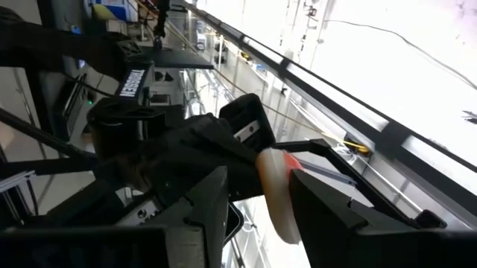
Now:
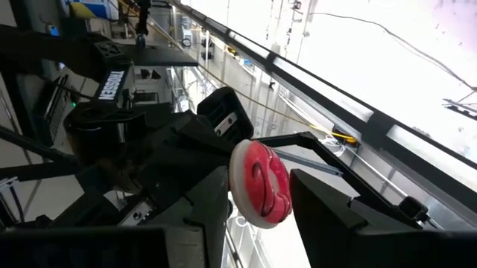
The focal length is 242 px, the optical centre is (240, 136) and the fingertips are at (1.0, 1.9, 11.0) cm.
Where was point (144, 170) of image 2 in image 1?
[156, 167]
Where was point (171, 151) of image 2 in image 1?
[188, 151]
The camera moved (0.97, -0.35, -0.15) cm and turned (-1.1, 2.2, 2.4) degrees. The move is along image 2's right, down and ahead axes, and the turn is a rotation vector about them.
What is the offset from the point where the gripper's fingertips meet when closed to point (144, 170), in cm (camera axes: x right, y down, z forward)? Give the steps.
Same point in image 1: (156, 167)
Lens distortion: small
With the camera's turn undone = (156, 167) rotated by (1.1, -2.2, -2.4) degrees = (147, 166)
Parallax in y = 166 - 170 = -4 px, too small to triangulate
Depth by eye ≈ 16.4 cm
Right of the camera = (x - centre x) × depth / focal length = (144 - 240) × 16.4 / 242 = -6.5 cm
Down from the camera = (y - centre y) × depth / focal length = (170 - 136) × 16.4 / 242 = 2.3 cm
Offset = (right, down, depth) - fingertips = (-6.5, 2.3, 16.4) - (1.0, 1.9, 11.0) = (-7.5, 0.4, 5.4) cm
Between the fingers? no
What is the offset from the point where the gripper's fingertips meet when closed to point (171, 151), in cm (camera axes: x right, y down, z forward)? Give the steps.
Same point in image 1: (188, 151)
Lens distortion: small
With the camera's turn undone = (188, 151) rotated by (1.1, -2.2, -2.4) degrees = (179, 149)
Parallax in x = 179 - 171 = 8 px, too small to triangulate
Depth by eye ≈ 17.4 cm
Right of the camera = (x - centre x) × depth / focal length = (171 - 240) × 17.4 / 242 = -5.0 cm
Down from the camera = (y - centre y) × depth / focal length = (151 - 136) × 17.4 / 242 = 1.1 cm
Offset = (right, down, depth) - fingertips = (-5.0, 1.1, 17.4) - (1.0, 1.9, 11.0) = (-6.0, -0.8, 6.4) cm
Between the fingers? no
